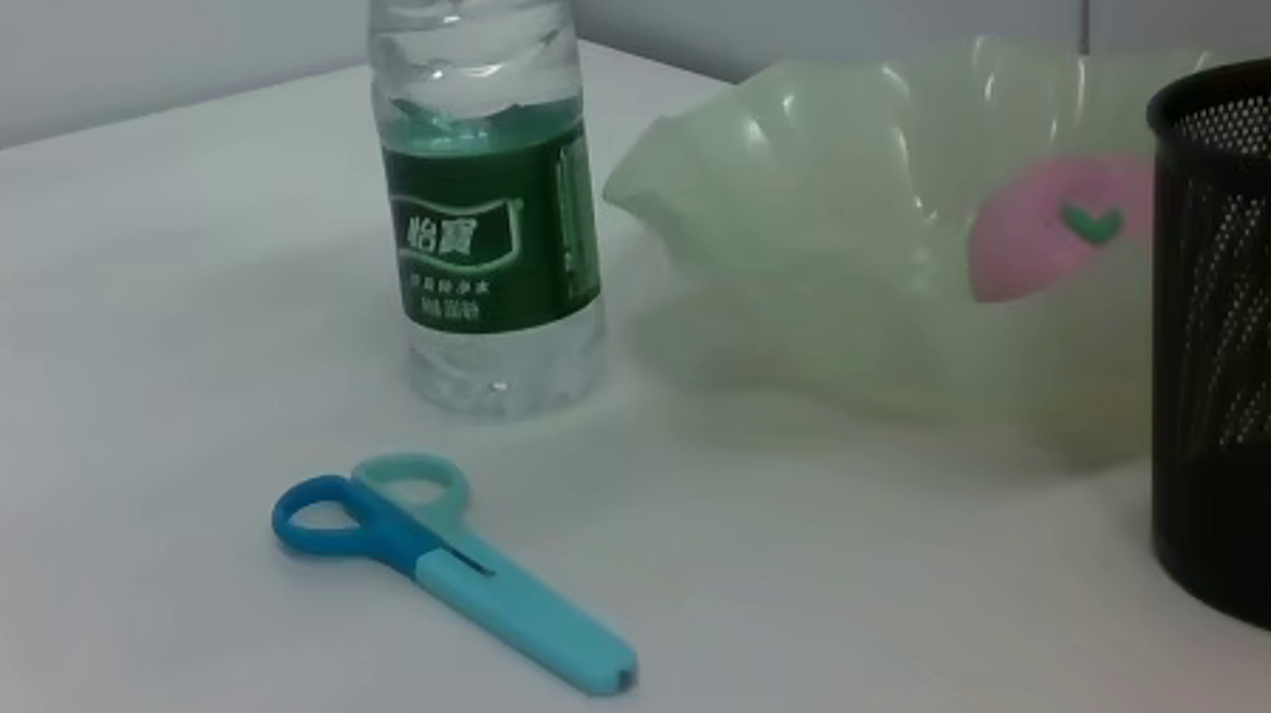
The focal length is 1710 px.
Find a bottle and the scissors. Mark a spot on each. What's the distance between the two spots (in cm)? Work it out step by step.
Bottle: at (474, 35), depth ~ 45.9 cm
Scissors: at (423, 541), depth ~ 42.3 cm
Difference in the image plane ~ 13.0 cm
Depth difference = 45.9 - 42.3 = 3.6 cm
Distance = sqrt(difference in the image plane**2 + depth difference**2) = sqrt(13.0**2 + 3.6**2) = 13.5 cm
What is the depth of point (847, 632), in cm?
38.1
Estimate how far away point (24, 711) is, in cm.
38.6
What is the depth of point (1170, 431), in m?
0.380
